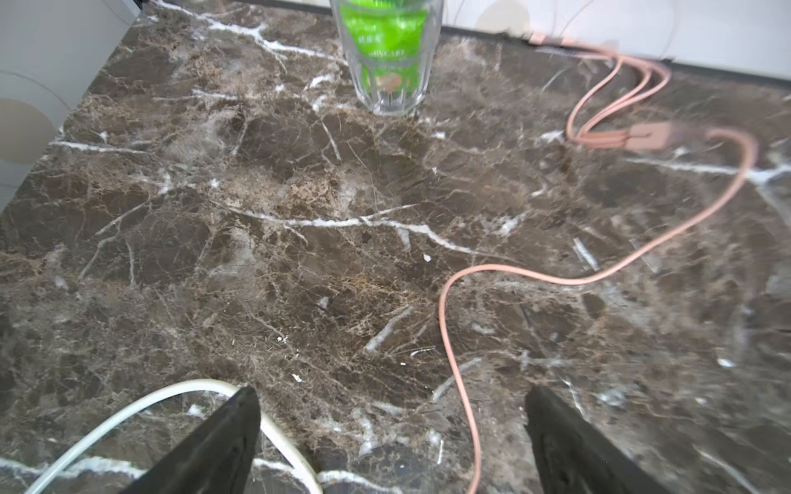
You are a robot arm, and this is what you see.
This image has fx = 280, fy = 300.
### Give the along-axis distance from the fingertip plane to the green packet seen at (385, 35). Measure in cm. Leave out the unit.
16.4

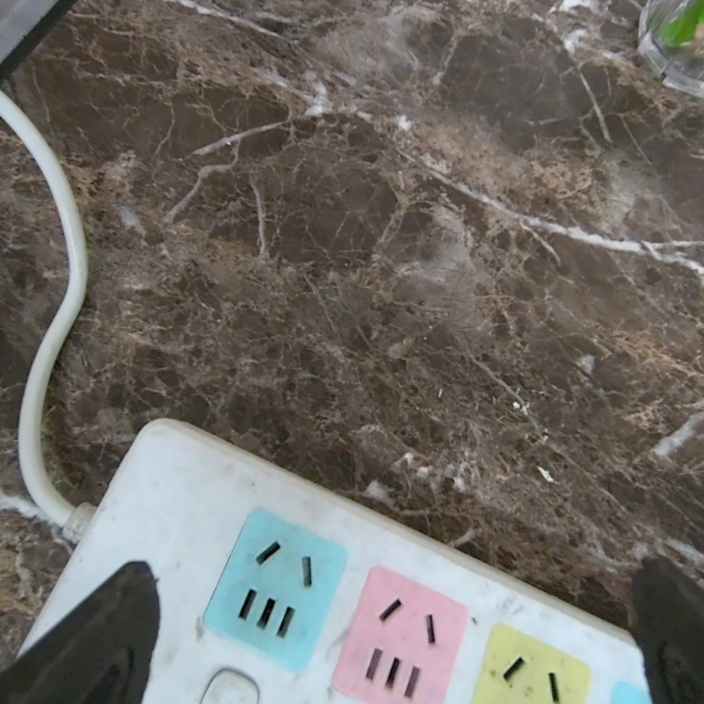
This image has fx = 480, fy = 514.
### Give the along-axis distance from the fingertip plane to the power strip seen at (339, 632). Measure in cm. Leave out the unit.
2.9

